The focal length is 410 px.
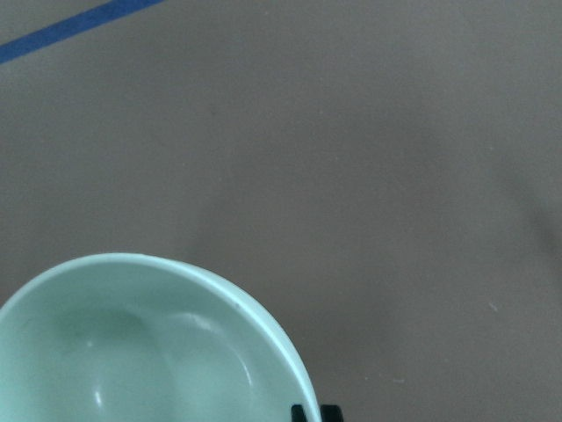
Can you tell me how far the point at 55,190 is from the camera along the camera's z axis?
0.228m

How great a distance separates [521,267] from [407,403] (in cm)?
8.3

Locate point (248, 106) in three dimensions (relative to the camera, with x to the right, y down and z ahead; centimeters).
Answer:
(-1.7, -5.1, 20.3)

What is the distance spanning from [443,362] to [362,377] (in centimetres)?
3.9

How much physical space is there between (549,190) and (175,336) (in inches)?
7.05

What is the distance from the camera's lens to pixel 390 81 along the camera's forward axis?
189 millimetres

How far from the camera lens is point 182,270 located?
0.177 metres

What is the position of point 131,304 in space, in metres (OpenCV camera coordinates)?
(-0.067, 0.042, 0.181)

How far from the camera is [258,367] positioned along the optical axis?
0.593 feet

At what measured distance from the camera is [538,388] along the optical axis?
7.23 inches

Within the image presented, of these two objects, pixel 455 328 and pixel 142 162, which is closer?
pixel 455 328

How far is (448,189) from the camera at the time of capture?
187 millimetres

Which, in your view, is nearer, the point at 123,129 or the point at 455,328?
the point at 455,328

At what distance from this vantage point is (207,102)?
207mm

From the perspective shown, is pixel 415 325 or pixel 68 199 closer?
pixel 415 325

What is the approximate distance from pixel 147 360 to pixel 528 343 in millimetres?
174

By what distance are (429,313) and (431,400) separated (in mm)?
42

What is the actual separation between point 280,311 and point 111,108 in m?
0.140

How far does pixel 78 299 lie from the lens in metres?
0.175

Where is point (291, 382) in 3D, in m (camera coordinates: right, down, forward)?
(0.004, 0.075, 0.175)

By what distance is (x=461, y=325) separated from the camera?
0.189m
